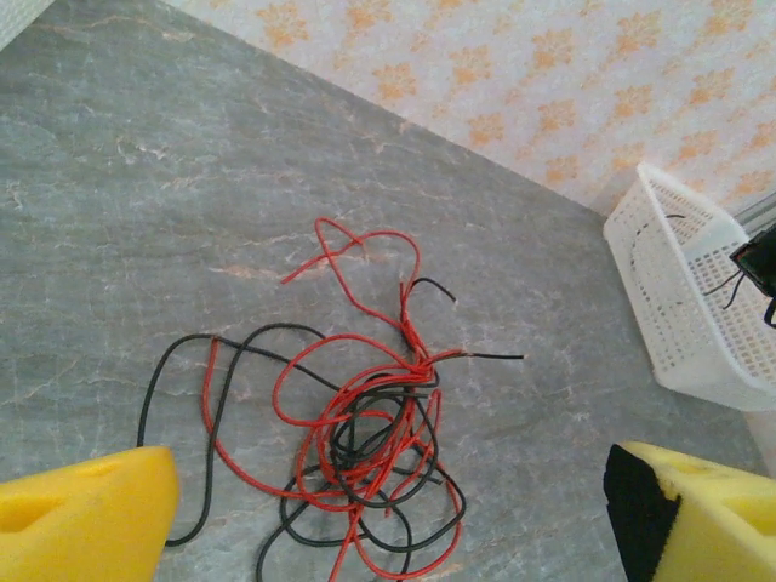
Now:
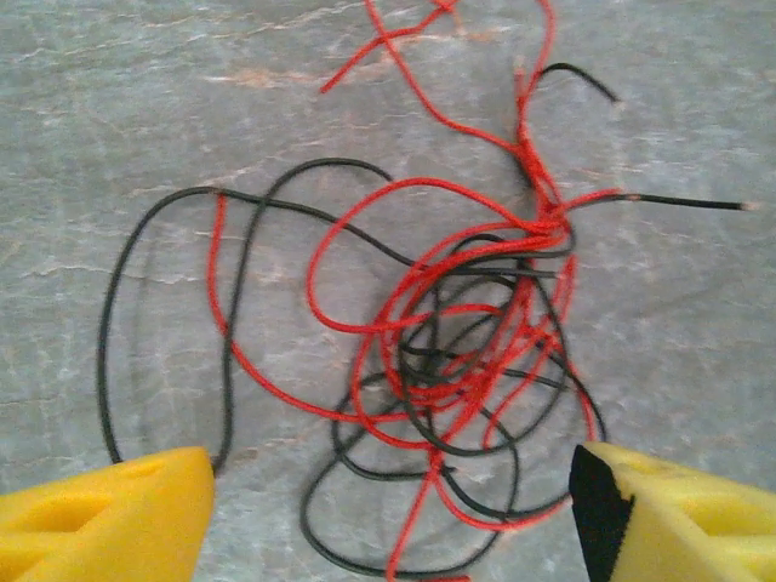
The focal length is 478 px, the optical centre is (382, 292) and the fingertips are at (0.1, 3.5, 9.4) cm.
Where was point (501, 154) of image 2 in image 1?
[391, 329]
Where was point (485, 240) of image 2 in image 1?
[384, 375]
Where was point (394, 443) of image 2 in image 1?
[326, 507]
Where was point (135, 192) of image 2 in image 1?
[157, 334]
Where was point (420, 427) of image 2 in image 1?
[344, 493]
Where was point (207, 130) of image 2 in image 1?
[207, 299]
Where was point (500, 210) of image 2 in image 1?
[394, 355]
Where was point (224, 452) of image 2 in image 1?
[203, 520]
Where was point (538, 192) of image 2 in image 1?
[416, 352]
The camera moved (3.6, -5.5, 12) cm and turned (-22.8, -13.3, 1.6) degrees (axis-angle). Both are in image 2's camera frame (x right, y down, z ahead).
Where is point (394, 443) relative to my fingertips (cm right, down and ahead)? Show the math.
Same point in image 1: (326, 507)
Lens distortion: small
Corrected for the turn = (326, 507) rotated by (22.8, 13.3, -1.6) degrees = (442, 303)
Shift in y = 303 − 443 = -140 px
Pixels from centre = 303 − 292 = 11 px
Depth = (focal length × move down − pixels from centre × move ahead) ÷ shift = (478 × (-5.5) − 11 × 12) ÷ (-140) = (-2629 − 132) ÷ (-140) = -2761 ÷ (-140) = 19.7 cm
Right of the camera = (x − centre x) × depth ÷ focal length = (394 − 382) × 19.7 ÷ 478 = 0.5 cm
Down from the camera = (y − centre y) × depth ÷ focal length = (443 − 292) × 19.7 ÷ 478 = 6.2 cm
Offset = (right, down, depth) − fingertips = (0.5, 6.2, 19.7) − (0.1, 3.5, 9.4) = (0.4, 2.7, 10.3) cm
Would closing now pinch that exact spot? no
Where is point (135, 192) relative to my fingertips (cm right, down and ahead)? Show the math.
Same point in image 1: (157, 334)
Lens distortion: small
Corrected for the turn = (157, 334) rotated by (22.8, 13.3, -1.6) degrees = (275, 147)
Shift in x = 275 − 135 = 140 px
Pixels from centre = 275 − 382 = -107 px
Depth = (focal length × move right − pixels from centre × move ahead) ÷ shift = (478 × 3.6 − (-107) × 12) ÷ 140 = (1720.8 − (-1284)) ÷ 140 = 3004.8 ÷ 140 = 21.5 cm
Right of the camera = (x − centre x) × depth ÷ focal length = (135 − 382) × 21.5 ÷ 478 = -11.1 cm
Down from the camera = (y − centre y) × depth ÷ focal length = (192 − 292) × 21.5 ÷ 478 = -4.5 cm
Offset = (right, down, depth) − fingertips = (-11.1, -4.5, 21.5) − (0.1, 3.5, 9.4) = (-11.2, -8.0, 12.1) cm
Would closing now pinch that exact spot? no
